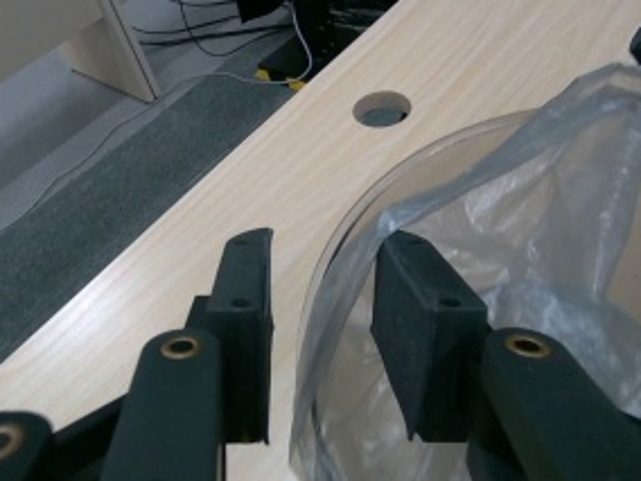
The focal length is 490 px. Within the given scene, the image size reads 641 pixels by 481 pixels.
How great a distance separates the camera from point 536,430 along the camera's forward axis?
0.182 ft

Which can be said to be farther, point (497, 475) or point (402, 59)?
point (402, 59)

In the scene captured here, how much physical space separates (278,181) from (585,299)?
287 millimetres

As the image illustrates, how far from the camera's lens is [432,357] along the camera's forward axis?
0.08 meters

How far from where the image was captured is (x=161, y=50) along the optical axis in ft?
6.18

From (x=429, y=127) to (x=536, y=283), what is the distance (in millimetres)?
293

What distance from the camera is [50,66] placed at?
1954 mm

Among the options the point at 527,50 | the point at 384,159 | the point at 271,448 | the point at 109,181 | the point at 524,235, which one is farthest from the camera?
the point at 109,181

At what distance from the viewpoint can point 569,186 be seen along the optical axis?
133mm

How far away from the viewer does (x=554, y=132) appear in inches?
5.29

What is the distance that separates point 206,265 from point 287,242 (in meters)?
0.06

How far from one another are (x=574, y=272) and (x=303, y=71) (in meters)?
1.57

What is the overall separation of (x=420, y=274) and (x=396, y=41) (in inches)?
17.83

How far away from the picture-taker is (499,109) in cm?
40.5

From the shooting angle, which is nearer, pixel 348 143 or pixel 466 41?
pixel 348 143

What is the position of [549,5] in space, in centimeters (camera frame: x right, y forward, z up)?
(22.0, 48.5, 22.7)

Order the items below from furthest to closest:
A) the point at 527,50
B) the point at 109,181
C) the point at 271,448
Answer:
the point at 109,181 → the point at 527,50 → the point at 271,448

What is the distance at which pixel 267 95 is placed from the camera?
5.193 feet

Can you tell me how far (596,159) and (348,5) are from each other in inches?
66.50

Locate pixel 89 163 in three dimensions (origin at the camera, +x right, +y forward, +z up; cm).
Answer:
(-74.1, 151.6, 24.6)

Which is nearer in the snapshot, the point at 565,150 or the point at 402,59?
the point at 565,150

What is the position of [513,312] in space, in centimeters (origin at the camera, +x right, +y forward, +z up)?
(4.9, 12.9, -1.8)

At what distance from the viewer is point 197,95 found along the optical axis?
5.404 ft
